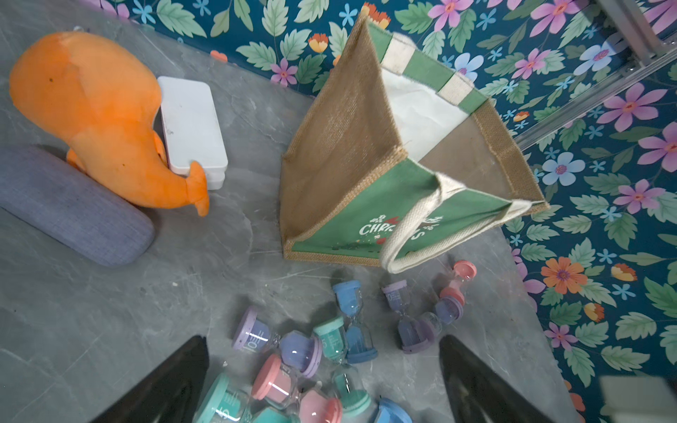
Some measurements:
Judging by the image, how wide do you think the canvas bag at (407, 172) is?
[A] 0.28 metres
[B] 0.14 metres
A

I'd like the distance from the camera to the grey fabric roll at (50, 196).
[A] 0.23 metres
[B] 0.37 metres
A

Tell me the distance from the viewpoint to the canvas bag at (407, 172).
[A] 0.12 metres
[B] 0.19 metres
B

